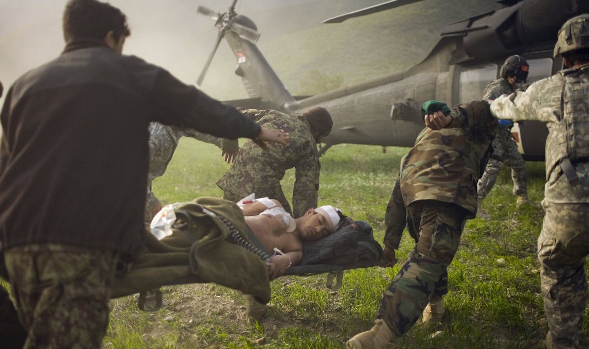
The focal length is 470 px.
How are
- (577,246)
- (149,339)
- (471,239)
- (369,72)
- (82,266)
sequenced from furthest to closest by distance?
(369,72) → (471,239) → (149,339) → (577,246) → (82,266)

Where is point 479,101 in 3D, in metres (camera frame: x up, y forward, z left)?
(0.57, 3.69, -1.45)

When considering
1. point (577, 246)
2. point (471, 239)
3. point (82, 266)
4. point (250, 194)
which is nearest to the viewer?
point (82, 266)

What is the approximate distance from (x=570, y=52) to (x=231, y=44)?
39.6 ft

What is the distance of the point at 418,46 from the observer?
78801 mm

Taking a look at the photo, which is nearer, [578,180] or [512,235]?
[578,180]

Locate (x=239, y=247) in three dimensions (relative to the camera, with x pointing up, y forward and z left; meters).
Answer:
(-0.48, 3.04, 0.36)

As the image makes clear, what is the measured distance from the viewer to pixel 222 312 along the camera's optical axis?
4188 mm

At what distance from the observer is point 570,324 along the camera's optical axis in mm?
3110

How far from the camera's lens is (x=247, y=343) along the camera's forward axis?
3461 mm

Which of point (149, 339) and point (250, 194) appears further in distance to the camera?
point (250, 194)

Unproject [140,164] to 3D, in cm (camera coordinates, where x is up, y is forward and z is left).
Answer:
(5, 221, 74)

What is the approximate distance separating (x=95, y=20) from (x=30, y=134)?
0.64 meters

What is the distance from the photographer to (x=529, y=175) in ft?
32.1

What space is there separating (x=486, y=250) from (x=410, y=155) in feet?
8.71

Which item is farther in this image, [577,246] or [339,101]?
[339,101]

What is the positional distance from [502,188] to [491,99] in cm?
305

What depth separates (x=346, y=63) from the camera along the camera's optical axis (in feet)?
258

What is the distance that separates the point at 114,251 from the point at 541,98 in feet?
9.47

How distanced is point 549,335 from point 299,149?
8.56ft

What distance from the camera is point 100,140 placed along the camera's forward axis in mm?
2034

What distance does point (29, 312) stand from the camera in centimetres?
203

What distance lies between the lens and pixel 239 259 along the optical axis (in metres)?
2.95
